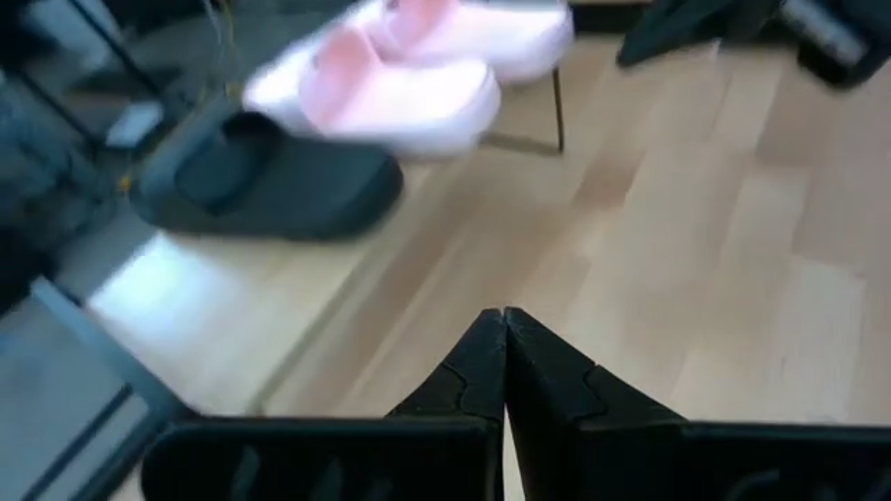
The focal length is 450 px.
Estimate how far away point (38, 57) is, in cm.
316.3
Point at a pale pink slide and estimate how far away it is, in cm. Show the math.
Location: (518, 35)
Opposite edges: (372, 38), (571, 44)
Size in pixels = sqrt((571 - 372)^2 + (44 - 38)^2) = 199 px
True size ≈ 15.9 cm
Distance = focal length * true size / size in pixels = 450 * 15.9 / 199 = 36.0 cm
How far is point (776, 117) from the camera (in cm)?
46.2
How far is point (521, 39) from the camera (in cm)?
33.8
